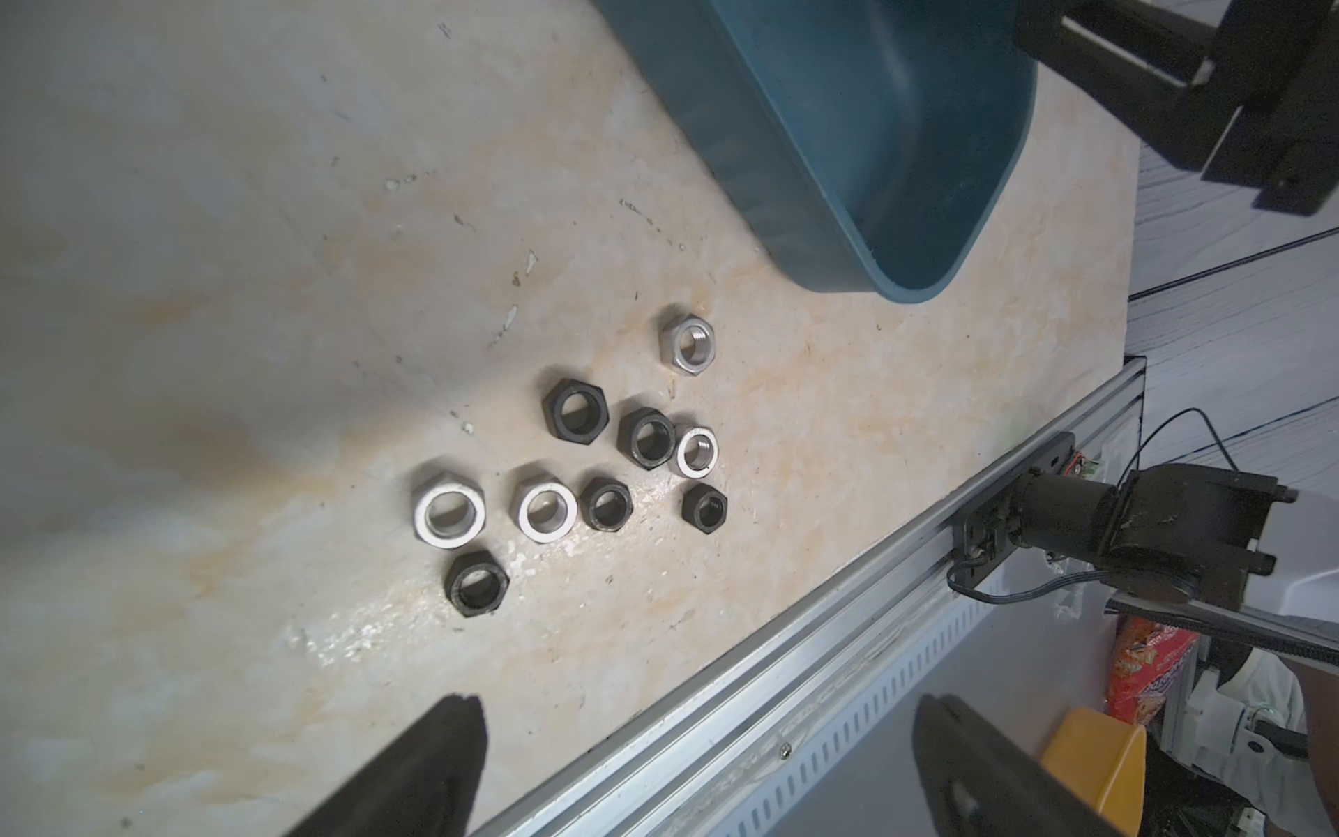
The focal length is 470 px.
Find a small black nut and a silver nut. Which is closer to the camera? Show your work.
Small black nut: at (476, 577), depth: about 18.9 cm
Silver nut: at (690, 338), depth: about 22.4 cm
Comparison: 18.9 < 22.4
Closer: small black nut
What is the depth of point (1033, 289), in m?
0.396
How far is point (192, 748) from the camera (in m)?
0.150
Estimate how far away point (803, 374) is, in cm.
26.9
